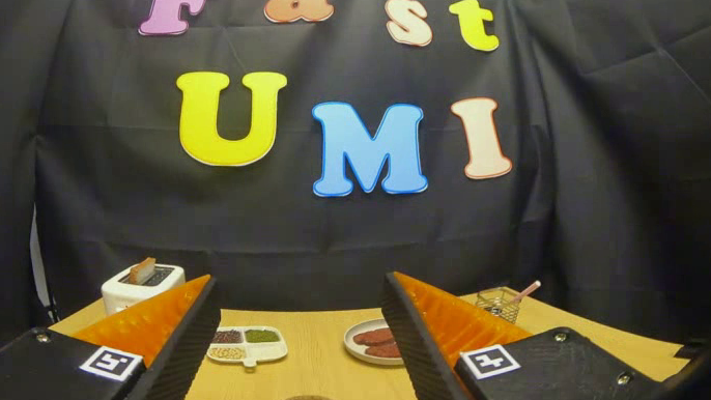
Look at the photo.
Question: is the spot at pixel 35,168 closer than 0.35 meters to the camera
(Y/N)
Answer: N

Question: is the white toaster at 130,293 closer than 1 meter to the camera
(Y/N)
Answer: Y

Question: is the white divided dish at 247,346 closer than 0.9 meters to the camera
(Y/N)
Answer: Y

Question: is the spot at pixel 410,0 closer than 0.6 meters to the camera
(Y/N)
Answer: N

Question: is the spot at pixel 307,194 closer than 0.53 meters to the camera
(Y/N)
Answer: N

